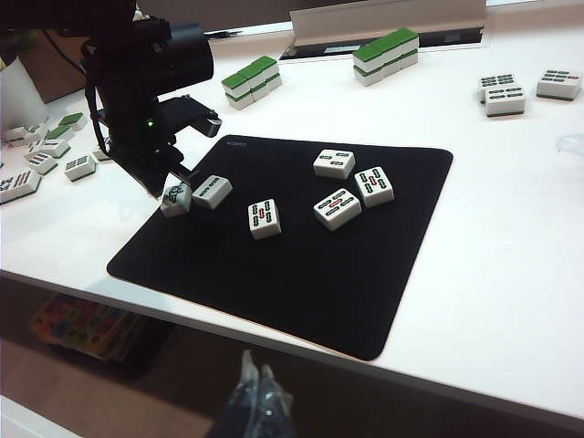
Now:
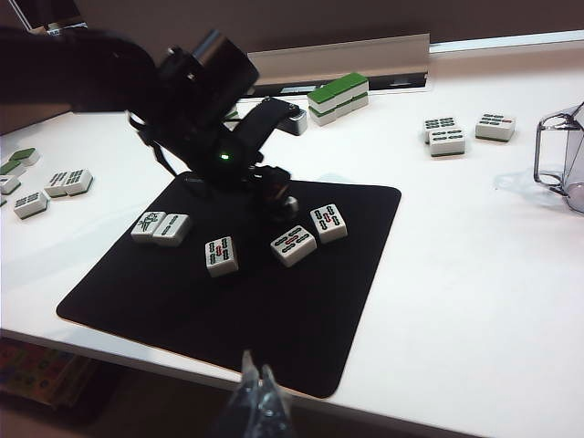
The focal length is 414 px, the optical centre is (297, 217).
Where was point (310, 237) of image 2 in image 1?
[355, 200]
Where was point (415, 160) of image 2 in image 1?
[469, 120]
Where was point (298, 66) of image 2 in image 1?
[343, 23]
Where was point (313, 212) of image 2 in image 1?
[358, 175]
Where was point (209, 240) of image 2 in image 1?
[252, 202]
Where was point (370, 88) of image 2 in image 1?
[421, 44]
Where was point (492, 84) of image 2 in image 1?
[556, 38]
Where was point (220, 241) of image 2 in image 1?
[263, 203]
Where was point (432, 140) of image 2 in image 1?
[489, 99]
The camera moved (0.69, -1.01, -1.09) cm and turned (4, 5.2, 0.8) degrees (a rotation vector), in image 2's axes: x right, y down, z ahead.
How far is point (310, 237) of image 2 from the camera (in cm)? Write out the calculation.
Same point in image 1: (355, 200)
Lens distortion: small
With the camera's turn undone = (355, 200) rotated by (-4, -5.2, -0.8) degrees = (317, 228)
Disparity in y = 228 − 237 = -9 px, too small to triangulate
Estimated depth ≈ 47.1 cm
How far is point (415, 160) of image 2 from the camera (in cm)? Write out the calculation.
Same point in image 1: (469, 120)
Lens distortion: small
With the camera's turn undone = (469, 120) rotated by (-4, -5.2, -0.8) degrees = (423, 151)
Disparity in y = 151 − 160 = -9 px, too small to triangulate
Estimated depth ≈ 57.7 cm
